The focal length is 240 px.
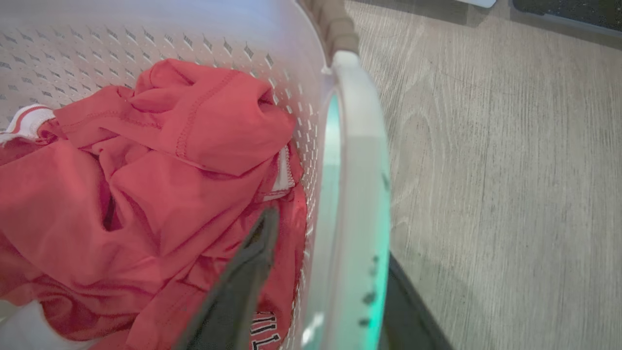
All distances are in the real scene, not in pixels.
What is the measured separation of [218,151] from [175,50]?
0.074 metres

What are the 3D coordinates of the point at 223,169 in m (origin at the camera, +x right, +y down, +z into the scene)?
(-0.055, -0.003, 0.155)

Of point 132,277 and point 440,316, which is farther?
point 440,316

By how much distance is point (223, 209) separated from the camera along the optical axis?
0.161 m

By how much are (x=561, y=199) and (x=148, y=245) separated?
357 mm

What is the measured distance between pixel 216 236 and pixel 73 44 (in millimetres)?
162

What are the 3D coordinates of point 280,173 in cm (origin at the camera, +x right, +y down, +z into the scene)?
(-2.2, 0.0, 17.8)

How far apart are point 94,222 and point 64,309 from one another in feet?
0.222

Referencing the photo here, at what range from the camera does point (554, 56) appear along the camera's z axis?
10.06 inches

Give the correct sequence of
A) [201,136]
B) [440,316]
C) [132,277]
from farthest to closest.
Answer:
1. [440,316]
2. [132,277]
3. [201,136]

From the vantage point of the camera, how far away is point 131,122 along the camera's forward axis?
15.9cm

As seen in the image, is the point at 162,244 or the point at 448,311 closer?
the point at 162,244

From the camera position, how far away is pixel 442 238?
217 millimetres

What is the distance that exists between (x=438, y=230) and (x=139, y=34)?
10.80 inches

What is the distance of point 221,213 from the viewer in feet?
0.532

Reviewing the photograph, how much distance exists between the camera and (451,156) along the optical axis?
0.234 m

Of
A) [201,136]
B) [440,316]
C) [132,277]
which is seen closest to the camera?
[201,136]

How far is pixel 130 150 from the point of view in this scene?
16.5 centimetres

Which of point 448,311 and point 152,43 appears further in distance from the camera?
point 448,311

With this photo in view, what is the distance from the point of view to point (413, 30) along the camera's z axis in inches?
10.48

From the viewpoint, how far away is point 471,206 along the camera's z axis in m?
0.222

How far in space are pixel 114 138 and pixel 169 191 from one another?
59 millimetres

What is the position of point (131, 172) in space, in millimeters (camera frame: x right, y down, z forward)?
(-119, -1, 158)
